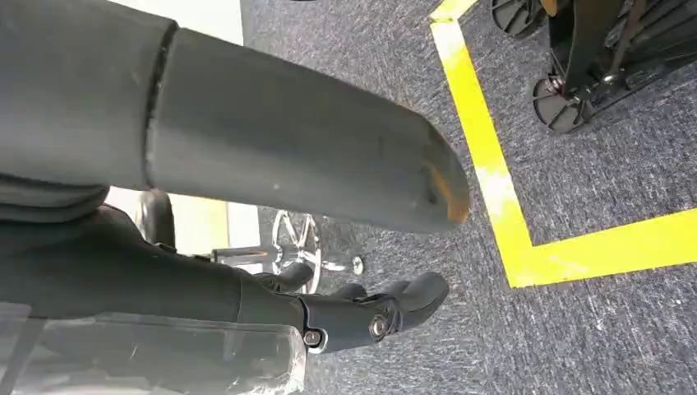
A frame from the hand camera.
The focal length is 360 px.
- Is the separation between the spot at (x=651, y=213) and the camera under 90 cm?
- Yes.
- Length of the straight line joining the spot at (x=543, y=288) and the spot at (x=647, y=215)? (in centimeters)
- Close to 17.3 cm.
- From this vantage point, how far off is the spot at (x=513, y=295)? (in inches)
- 23.0 in or so.
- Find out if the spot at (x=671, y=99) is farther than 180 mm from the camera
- Yes.
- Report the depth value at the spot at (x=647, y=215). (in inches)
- Depth: 17.6 in.
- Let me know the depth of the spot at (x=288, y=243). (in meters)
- The depth is 1.150 m.
